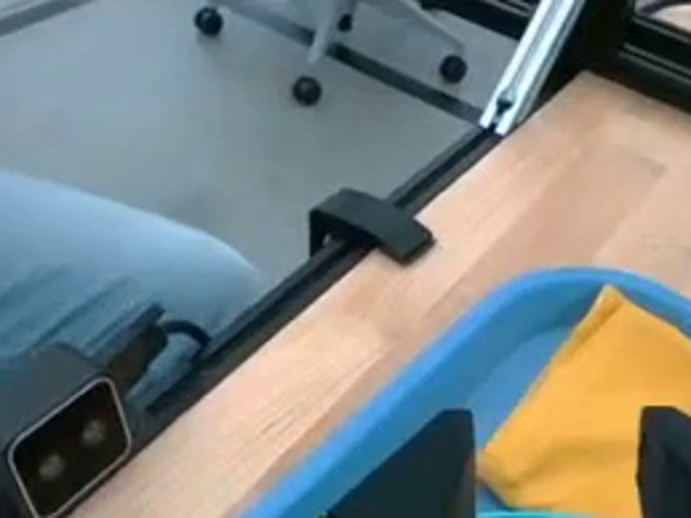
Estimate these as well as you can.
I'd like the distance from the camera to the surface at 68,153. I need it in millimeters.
about 1869 mm

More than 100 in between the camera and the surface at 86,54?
no

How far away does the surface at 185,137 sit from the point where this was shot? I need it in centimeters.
about 192.4 cm

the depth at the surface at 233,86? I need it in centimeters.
about 208.4 cm

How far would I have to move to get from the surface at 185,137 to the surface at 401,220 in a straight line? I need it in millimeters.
about 1546 mm

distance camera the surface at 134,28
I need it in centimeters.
about 226.0 cm

